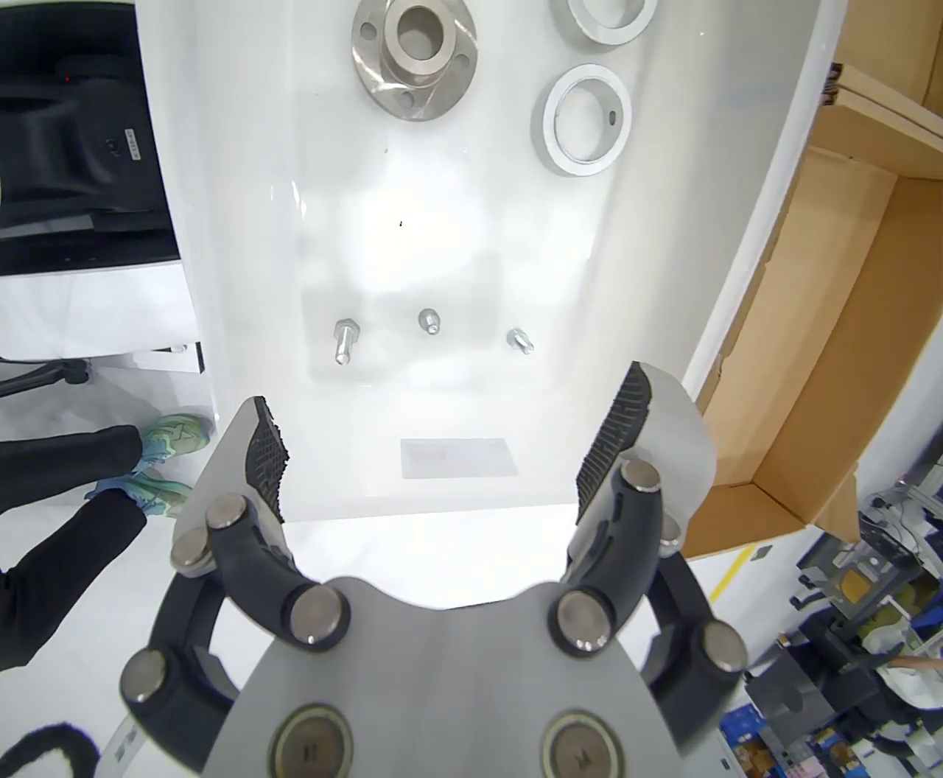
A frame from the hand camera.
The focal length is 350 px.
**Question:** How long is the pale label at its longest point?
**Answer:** 61 millimeters

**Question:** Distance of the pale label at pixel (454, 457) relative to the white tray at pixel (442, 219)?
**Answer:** 129 millimeters

